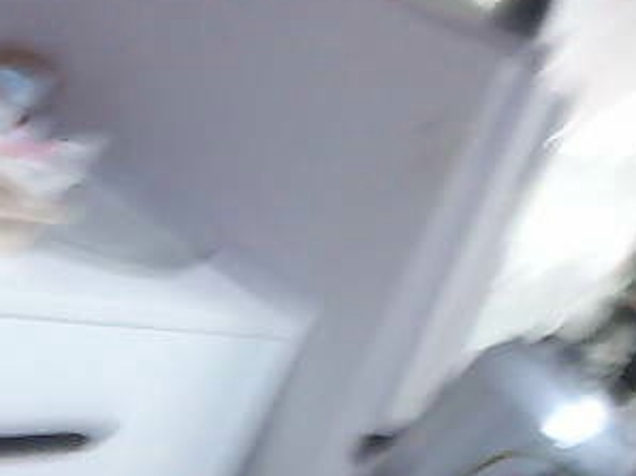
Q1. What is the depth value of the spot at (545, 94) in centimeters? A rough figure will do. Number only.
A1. 85

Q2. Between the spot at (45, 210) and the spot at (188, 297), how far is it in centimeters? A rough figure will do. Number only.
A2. 16

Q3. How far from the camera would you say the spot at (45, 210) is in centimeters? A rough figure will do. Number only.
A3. 68

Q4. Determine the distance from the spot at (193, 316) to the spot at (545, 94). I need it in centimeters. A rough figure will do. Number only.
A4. 36

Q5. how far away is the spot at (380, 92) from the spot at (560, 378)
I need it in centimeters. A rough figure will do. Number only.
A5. 64

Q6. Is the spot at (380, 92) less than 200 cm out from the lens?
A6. yes

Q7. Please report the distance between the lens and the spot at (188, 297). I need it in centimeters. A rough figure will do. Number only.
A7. 80

